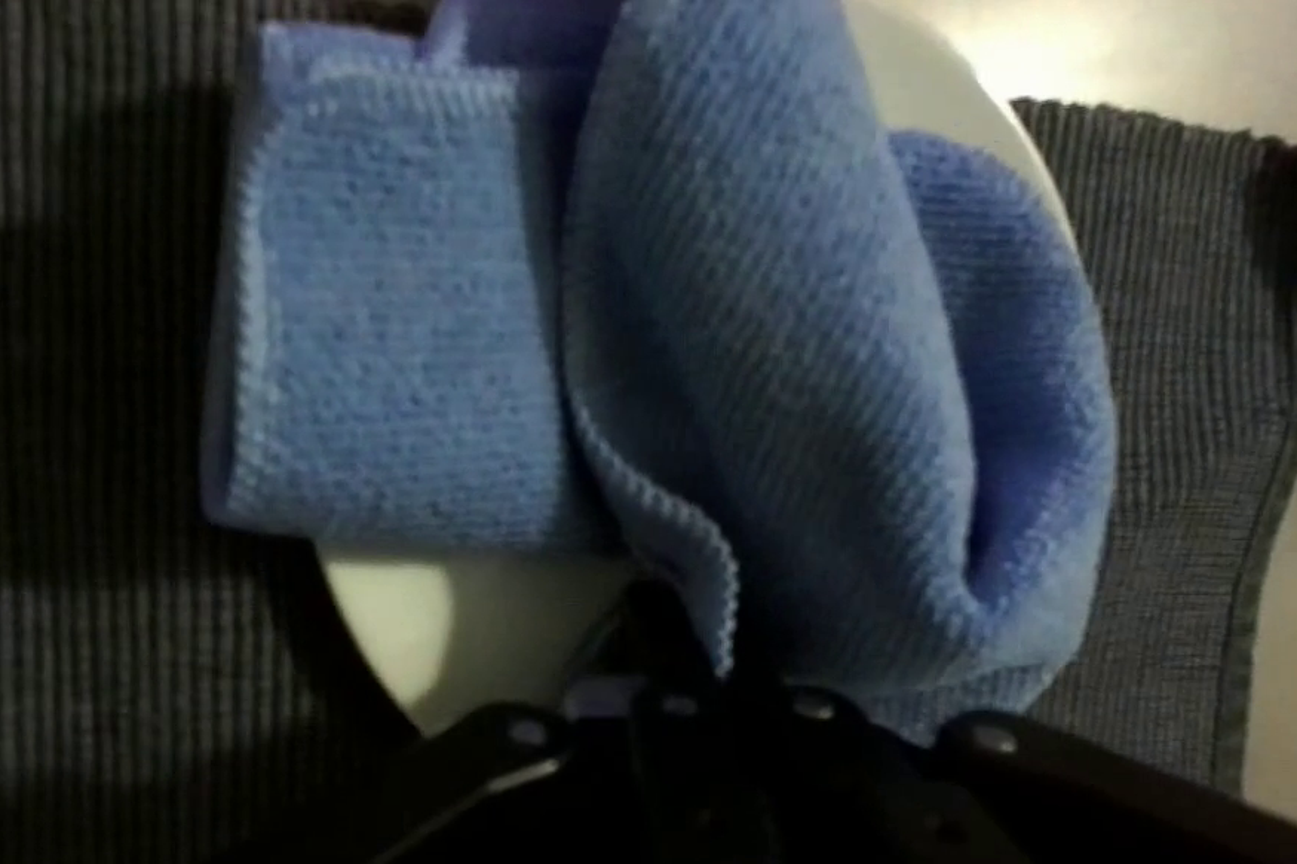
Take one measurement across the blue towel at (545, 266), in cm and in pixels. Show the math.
Actual size ≈ 12.2 cm
Endpoints: (232, 171), (1114, 440)
Apparent size = √((1114 - 232)² + (440 - 171)²) = 922 px
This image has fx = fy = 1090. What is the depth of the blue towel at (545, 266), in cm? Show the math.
Distance from the camera = focal length × actual size / apparent size = 1090 × 12.2 / 922 = 14.4 cm
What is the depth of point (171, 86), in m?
0.153
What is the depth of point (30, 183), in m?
0.151
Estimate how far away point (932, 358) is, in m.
0.132
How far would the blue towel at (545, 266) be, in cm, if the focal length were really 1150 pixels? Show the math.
Distance from the camera = focal length × actual size / apparent size = 1150 × 12.2 / 922 = 15.2 cm
